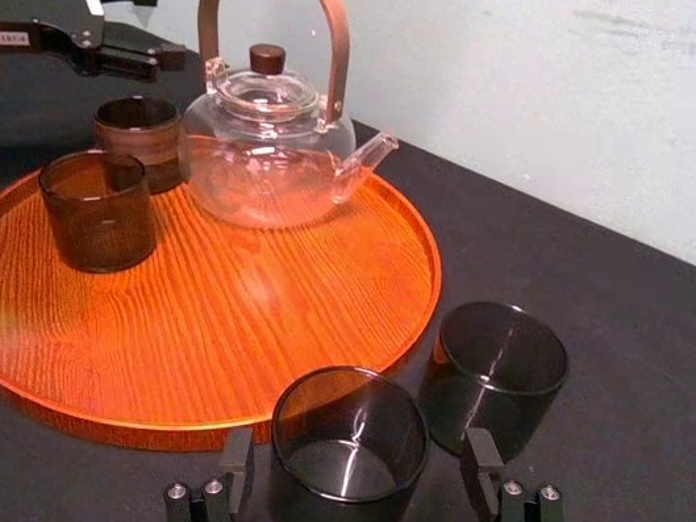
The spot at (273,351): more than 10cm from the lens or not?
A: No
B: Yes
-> B
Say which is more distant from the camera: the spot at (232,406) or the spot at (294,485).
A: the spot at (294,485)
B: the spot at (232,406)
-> B
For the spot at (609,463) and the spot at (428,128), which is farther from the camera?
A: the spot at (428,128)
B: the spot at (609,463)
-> A
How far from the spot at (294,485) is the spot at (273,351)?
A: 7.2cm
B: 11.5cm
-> B
